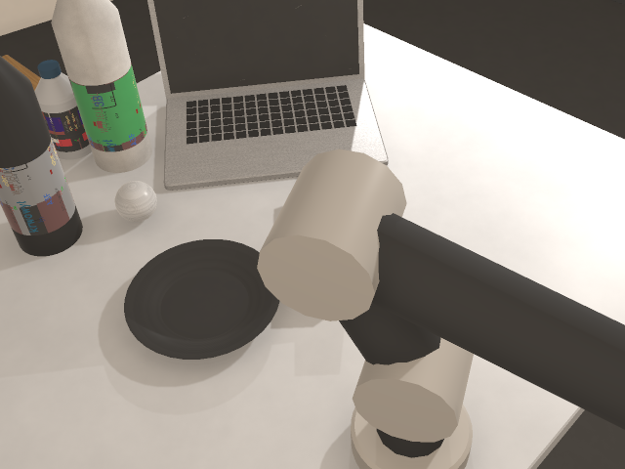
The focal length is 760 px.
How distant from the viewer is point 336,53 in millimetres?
1235

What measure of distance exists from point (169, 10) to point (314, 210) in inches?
28.09

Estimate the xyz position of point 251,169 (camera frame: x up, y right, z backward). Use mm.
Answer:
(95, -89, -1113)

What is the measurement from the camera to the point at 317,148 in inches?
44.95

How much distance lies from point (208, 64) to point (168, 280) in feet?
1.366

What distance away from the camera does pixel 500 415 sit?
82.2 centimetres

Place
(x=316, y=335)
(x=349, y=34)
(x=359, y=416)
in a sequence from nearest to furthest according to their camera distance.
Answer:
(x=359, y=416)
(x=316, y=335)
(x=349, y=34)

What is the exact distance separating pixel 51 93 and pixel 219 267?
0.369 meters

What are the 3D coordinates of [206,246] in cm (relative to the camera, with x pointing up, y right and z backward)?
(-1.6, -13.9, -99.8)

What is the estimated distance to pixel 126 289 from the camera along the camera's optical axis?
97.4 cm

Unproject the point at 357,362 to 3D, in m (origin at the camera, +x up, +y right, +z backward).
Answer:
(-0.148, 0.053, -0.880)

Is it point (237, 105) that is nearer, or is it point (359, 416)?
point (359, 416)

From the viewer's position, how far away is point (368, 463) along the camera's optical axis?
75.5cm

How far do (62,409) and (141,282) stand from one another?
18.4cm

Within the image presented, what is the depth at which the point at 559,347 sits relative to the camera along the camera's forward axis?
557 millimetres

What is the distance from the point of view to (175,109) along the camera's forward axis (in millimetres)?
1226

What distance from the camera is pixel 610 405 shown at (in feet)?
1.832

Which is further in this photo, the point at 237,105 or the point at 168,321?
the point at 237,105

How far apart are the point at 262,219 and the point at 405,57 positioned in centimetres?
46.1

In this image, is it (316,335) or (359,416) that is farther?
(316,335)

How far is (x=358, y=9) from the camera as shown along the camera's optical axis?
119.7cm

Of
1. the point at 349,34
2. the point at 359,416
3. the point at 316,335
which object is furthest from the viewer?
the point at 349,34

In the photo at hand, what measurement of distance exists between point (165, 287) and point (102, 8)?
369 mm
